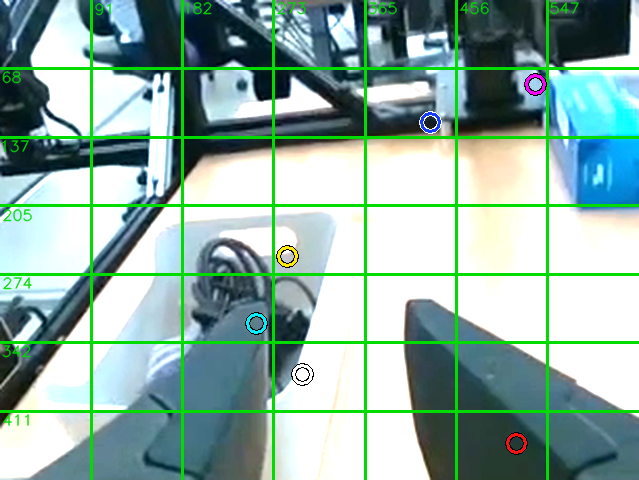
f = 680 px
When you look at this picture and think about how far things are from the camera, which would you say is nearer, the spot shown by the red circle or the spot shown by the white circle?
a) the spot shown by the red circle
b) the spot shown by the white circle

a) the spot shown by the red circle

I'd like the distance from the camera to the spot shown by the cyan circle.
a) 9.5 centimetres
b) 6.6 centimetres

a) 9.5 centimetres

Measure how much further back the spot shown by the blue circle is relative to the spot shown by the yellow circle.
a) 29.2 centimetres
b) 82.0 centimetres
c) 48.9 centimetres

a) 29.2 centimetres

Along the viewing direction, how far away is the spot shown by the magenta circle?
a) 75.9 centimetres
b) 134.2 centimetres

a) 75.9 centimetres

